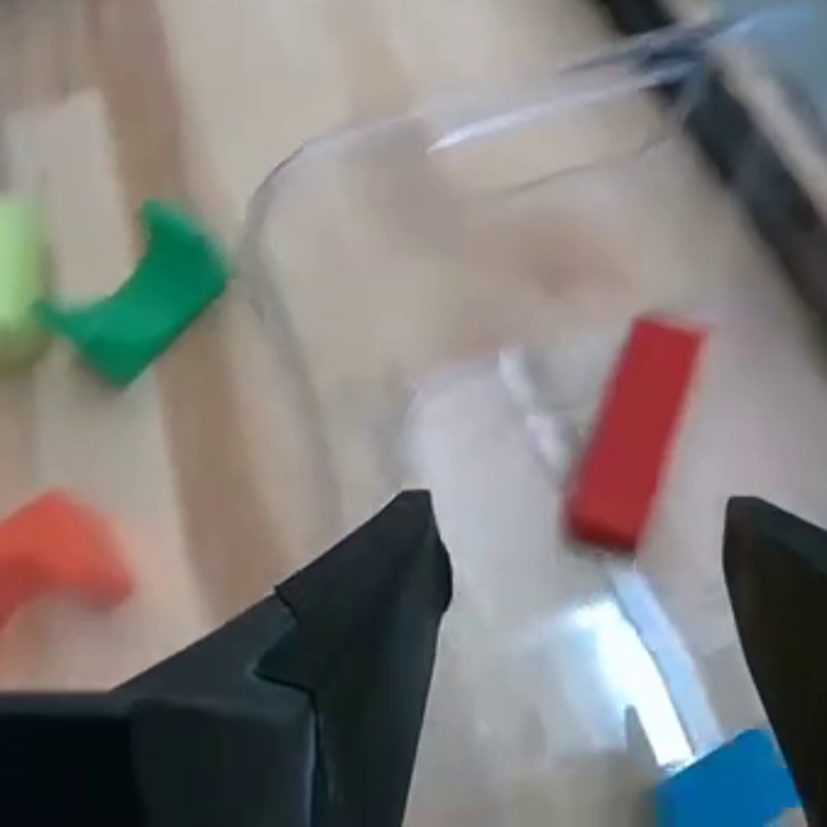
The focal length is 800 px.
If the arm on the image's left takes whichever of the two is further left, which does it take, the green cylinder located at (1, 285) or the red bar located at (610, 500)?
the green cylinder

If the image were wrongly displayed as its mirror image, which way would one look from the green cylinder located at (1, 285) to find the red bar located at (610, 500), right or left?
left

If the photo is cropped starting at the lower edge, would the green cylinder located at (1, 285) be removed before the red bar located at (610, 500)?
no

